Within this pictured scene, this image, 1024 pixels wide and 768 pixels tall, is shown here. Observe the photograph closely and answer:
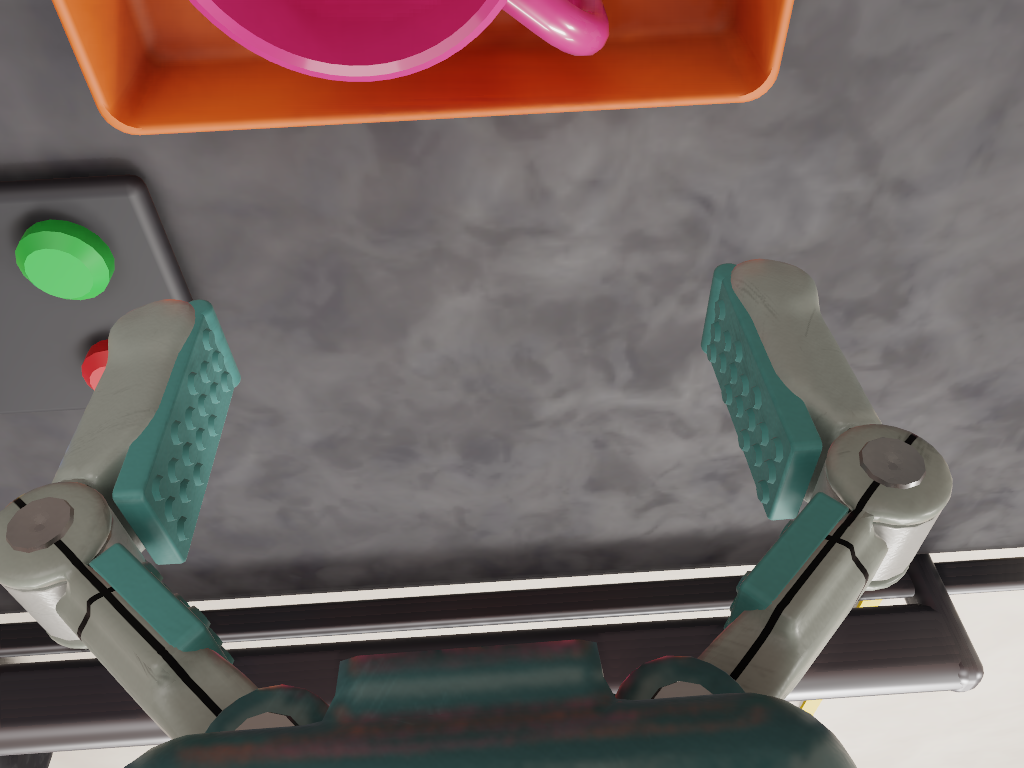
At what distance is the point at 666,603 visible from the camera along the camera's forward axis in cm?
57.1

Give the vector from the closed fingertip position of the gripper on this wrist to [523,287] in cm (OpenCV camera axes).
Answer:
(1.2, -3.6, 26.5)

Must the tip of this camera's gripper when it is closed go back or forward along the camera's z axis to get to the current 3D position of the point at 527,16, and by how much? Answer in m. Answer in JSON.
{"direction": "forward", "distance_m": 0.078}

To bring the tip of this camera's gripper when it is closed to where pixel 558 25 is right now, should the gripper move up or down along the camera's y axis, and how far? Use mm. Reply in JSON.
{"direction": "up", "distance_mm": 78}

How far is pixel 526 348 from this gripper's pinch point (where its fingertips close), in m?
0.295

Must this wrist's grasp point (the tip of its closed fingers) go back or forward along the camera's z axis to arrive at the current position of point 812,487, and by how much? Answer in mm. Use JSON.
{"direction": "back", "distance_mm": 18}

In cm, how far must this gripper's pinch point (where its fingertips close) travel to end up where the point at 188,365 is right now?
3.9

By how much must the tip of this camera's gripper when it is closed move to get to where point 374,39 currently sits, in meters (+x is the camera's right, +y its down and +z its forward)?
(-0.028, -0.077, 0.084)

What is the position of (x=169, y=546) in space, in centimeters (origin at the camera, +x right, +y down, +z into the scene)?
(-4.1, 2.0, 9.7)

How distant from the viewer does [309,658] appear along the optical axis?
0.545 m

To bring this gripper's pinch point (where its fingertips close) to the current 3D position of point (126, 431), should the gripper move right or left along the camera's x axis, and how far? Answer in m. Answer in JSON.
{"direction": "left", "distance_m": 0.039}

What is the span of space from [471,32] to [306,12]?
0.049 metres

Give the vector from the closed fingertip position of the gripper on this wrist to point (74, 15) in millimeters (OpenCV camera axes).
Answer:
(-123, -99, 120)

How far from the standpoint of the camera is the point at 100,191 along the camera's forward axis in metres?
0.323

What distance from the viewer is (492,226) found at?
0.359m

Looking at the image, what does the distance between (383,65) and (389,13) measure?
0.093 feet

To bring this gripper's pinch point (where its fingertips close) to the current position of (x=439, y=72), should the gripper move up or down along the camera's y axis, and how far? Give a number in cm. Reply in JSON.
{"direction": "up", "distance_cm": 9.9}

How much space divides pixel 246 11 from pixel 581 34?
8.1 centimetres

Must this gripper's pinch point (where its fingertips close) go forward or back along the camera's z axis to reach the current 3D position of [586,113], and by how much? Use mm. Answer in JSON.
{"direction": "forward", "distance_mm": 203}

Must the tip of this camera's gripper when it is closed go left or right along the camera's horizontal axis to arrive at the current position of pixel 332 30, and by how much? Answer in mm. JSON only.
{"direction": "left", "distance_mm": 39}
